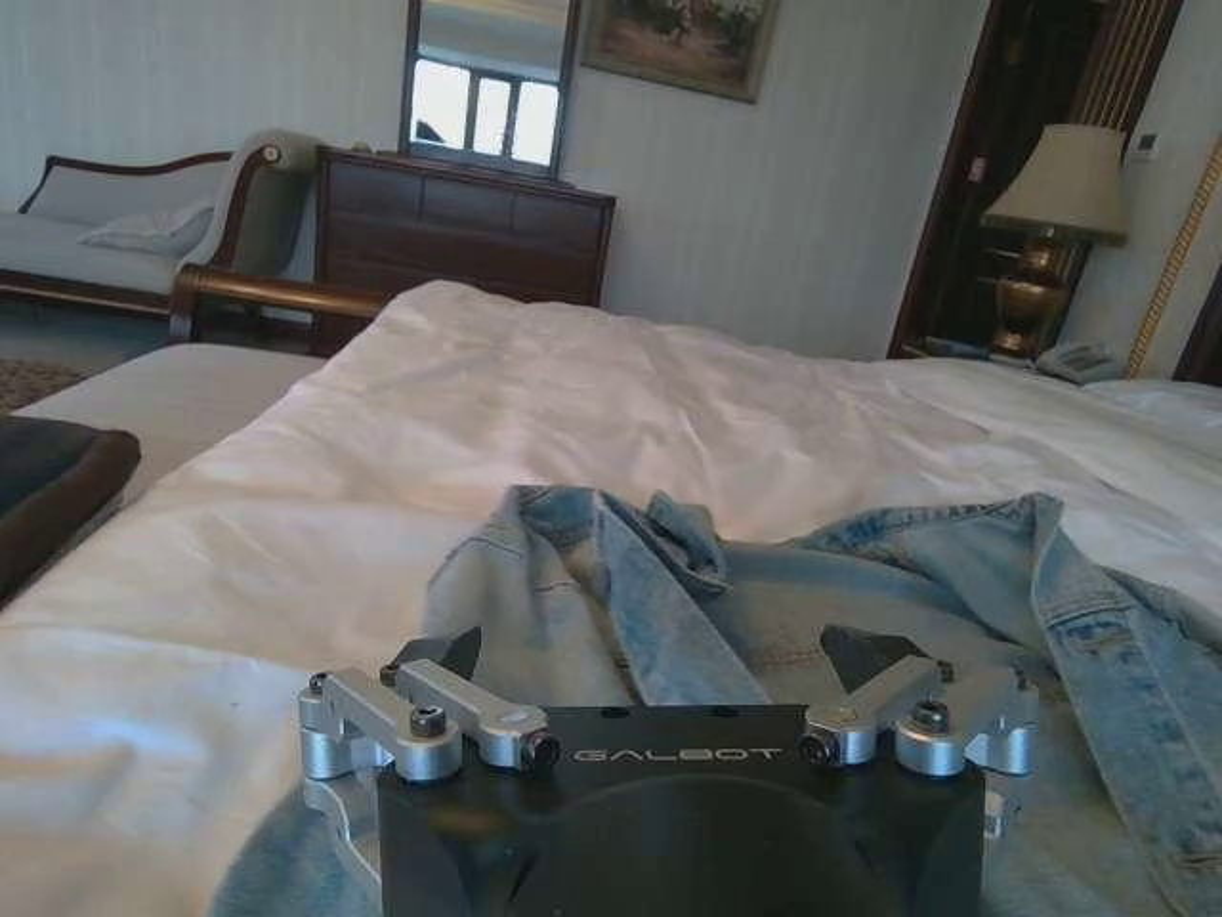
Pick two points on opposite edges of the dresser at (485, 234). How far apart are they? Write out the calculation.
True span ≈ 114.9 cm
Edges: (317, 216), (605, 248)
Span in pixels = √((605 − 317)² + (248 − 216)²) = 290 px
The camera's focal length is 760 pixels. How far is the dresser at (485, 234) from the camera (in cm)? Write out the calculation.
Depth = focal length × true span ÷ span in pixels = 760 × 114.9 ÷ 290 = 301.1 cm
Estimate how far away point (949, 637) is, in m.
0.54
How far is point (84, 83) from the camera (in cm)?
313.0
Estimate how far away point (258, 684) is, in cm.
34.9
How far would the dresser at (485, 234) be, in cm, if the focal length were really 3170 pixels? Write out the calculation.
Depth = focal length × true span ÷ span in pixels = 3170 × 114.9 ÷ 290 = 1256.0 cm
